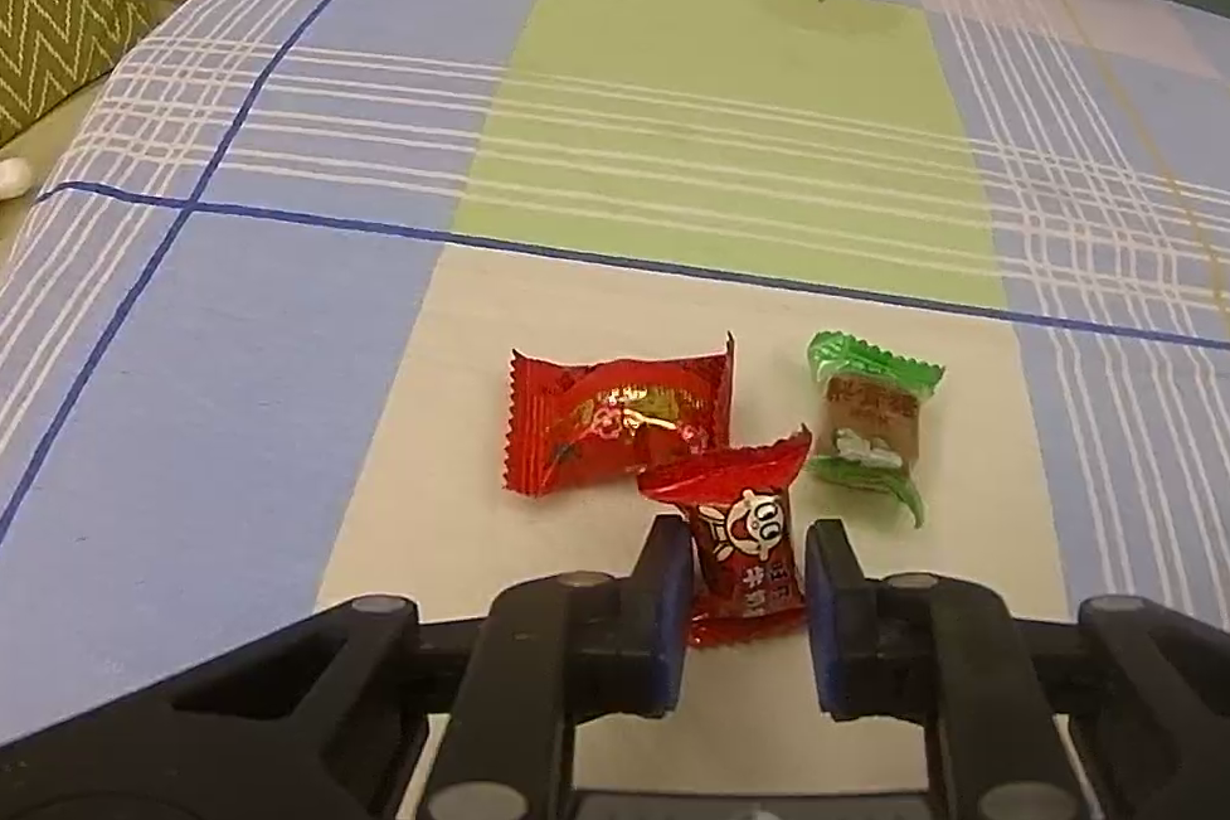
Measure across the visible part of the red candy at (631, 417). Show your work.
Real size ≈ 4.4 cm
Edge pixels: (509, 424), (729, 412)
Apparent size = √((729 − 509)² + (424 − 412)²) = 220 px
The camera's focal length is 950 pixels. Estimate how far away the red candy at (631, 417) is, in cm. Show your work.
Depth = focal length × real size / apparent size = 950 × 4.4 / 220 = 19.0 cm
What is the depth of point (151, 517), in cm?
16.2
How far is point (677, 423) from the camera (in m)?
0.185
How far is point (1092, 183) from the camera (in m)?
0.300
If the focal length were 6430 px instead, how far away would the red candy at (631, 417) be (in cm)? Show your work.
Depth = focal length × real size / apparent size = 6430 × 4.4 / 220 = 128.6 cm
